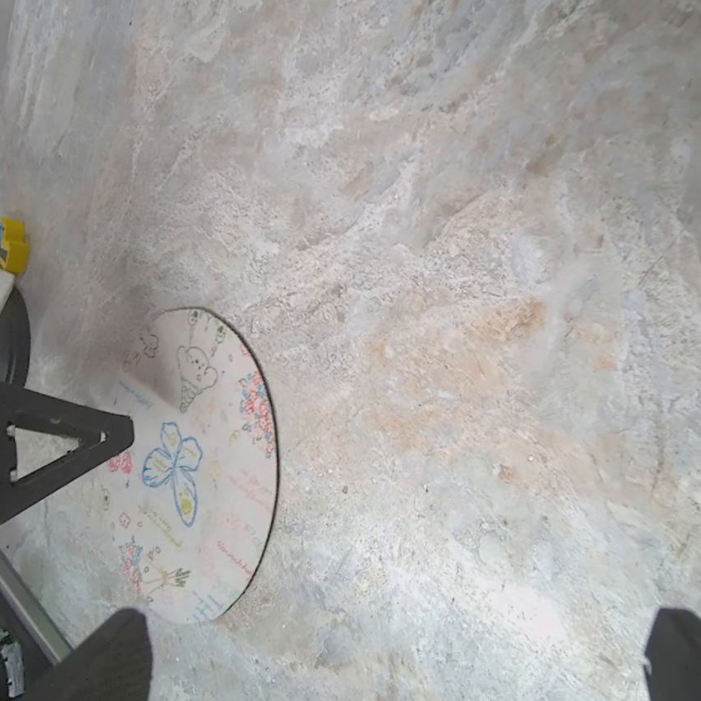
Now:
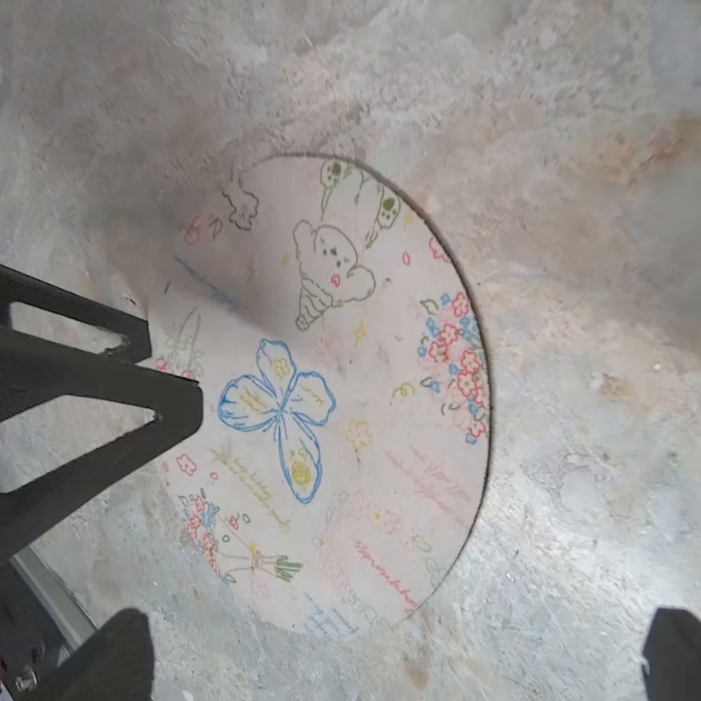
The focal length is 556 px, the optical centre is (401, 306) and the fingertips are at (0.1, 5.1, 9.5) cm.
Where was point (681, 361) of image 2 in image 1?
[544, 454]
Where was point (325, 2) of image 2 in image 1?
[317, 218]
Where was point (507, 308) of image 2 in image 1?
[438, 421]
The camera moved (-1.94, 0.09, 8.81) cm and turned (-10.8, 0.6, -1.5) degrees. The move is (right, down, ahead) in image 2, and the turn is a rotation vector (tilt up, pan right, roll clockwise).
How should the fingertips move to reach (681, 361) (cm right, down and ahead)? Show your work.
Match in image 1: (544, 454)
Lens distortion: small
Corrected for the turn = (544, 454) rotated by (10.8, -0.6, 1.5) degrees = (531, 349)
Disparity in x = 531 − 681 = -150 px
Pixels from centre = 531 − 401 = 130 px
Depth = (focal length × move right − pixels from centre × move ahead) / disparity = (556 × (-1.94) − 130 × 8.81) / (-150) = (-1078.64 − 1145.3) / (-150) = -2223.94 / (-150) = 14.8 cm
Right of the camera = (x − centre x) × depth / focal length = (681 − 401) × 14.8 / 556 = 7.5 cm
Down from the camera = (y − centre y) × depth / focal length = (361 − 306) × 14.8 / 556 = 1.5 cm
Offset = (right, down, depth) − fingertips = (7.5, 1.5, 14.8) − (0.1, 5.1, 9.5) = (7.4, -3.6, 5.3) cm
Would the fingertips close on that exact spot? no
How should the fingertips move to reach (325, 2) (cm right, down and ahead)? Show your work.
Match in image 1: (317, 218)
Lens distortion: small, but non-square pixels can throw off triangulation
Depth ≈ 20.3 cm
Right of the camera ≈ -2.8 cm
Down from the camera ≈ -10.4 cm
Offset = (right, down, depth) − fingertips = (-2.8, -10.4, 20.3) − (0.1, 5.1, 9.5) = (-2.9, -15.5, 10.8) cm
Would the fingertips close on that exact spot? no
